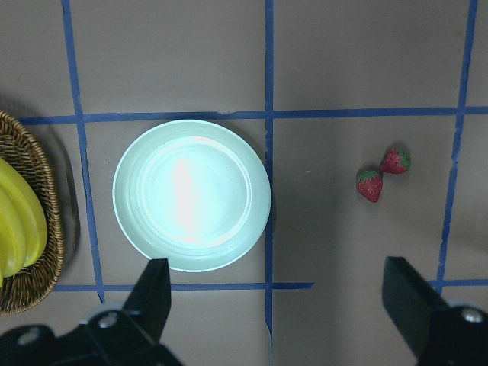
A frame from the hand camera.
fingertip-to-strawberry at 368,181 distance: 0.313m
remaining stroke from the jaw tips to the plate at 192,192: 0.301m
sideways move to the plate at 192,192: Left 0.093m
